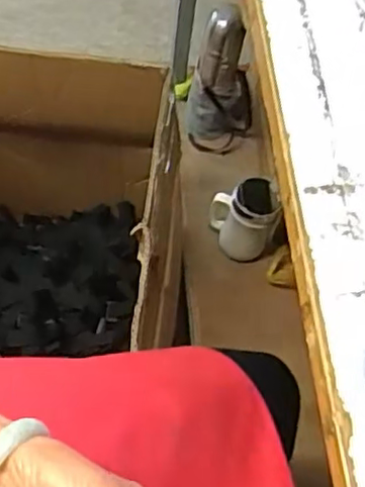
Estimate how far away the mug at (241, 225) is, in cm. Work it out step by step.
Endpoints: (246, 178), (246, 263)
Actual span ≈ 13.5 cm
Span in the image = 263 − 178 = 85 px
Focal length ≈ 640 px
Distance from the camera = focal length × actual span ÷ span in the image = 640 × 13.5 ÷ 85 = 101.6 cm
